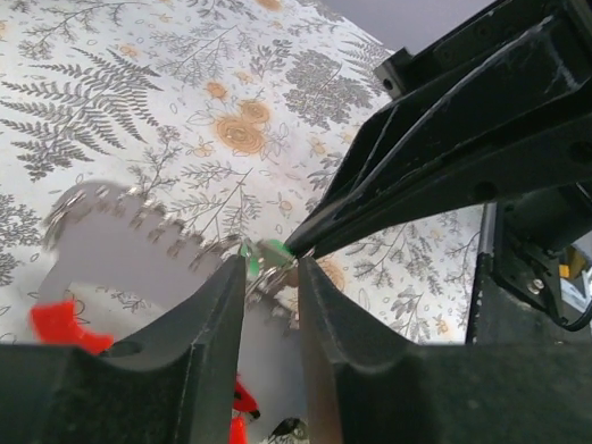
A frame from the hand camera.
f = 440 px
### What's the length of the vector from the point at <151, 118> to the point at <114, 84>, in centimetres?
roughly 4.2 centimetres

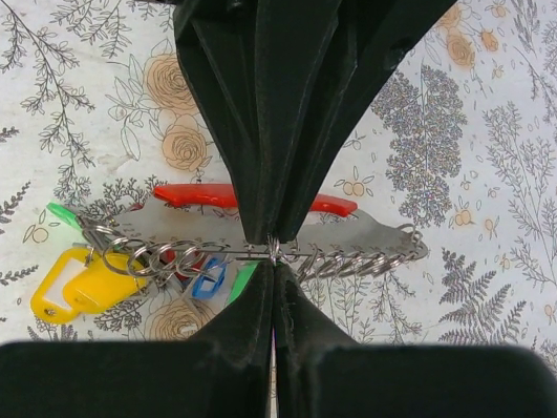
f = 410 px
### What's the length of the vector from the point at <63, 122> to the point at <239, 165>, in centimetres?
roughly 12.6 centimetres

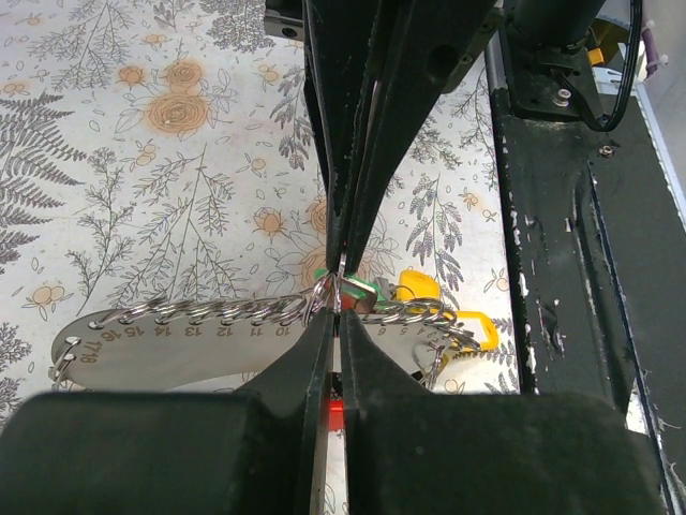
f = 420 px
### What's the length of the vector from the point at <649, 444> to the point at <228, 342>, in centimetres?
roughly 21.6 centimetres

